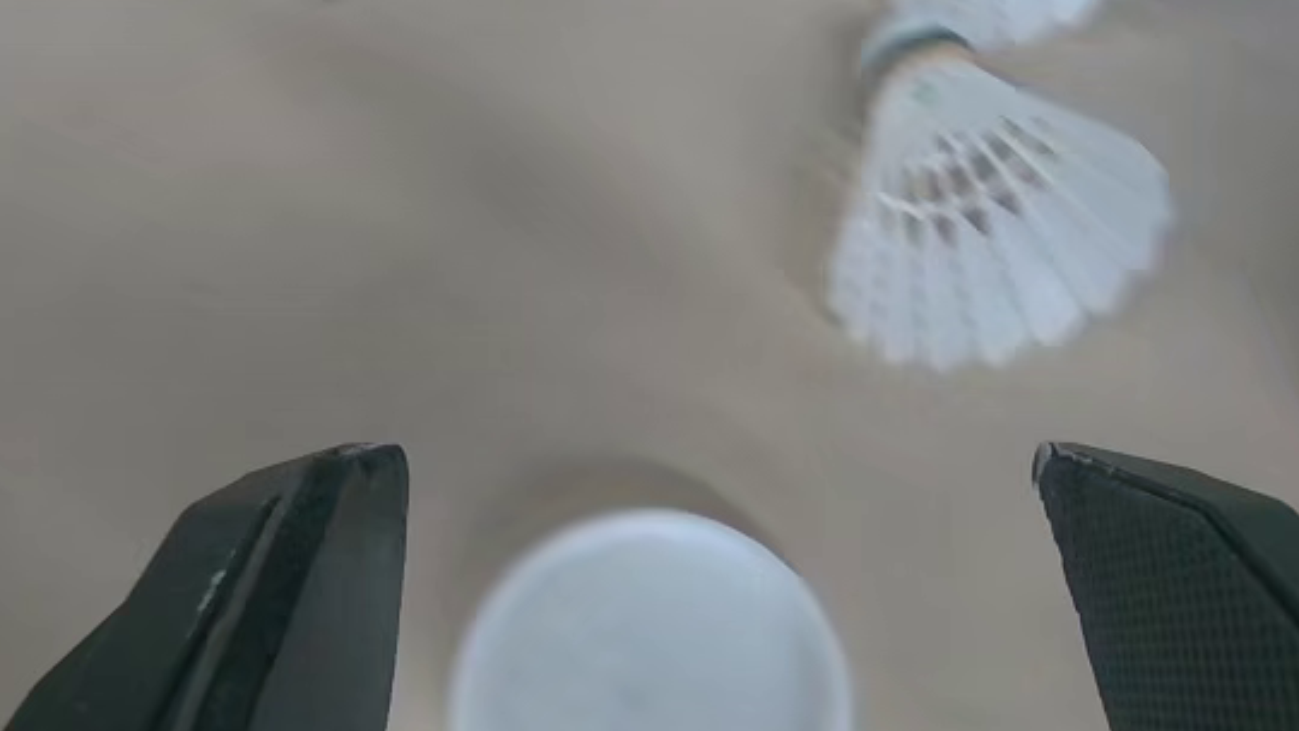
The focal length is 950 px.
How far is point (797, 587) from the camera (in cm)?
17.1
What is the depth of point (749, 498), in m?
0.18
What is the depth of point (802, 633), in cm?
16.9
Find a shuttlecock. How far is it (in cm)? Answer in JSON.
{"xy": [1006, 217], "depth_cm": 20.8}
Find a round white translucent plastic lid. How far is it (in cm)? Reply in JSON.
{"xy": [648, 720], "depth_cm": 16.5}
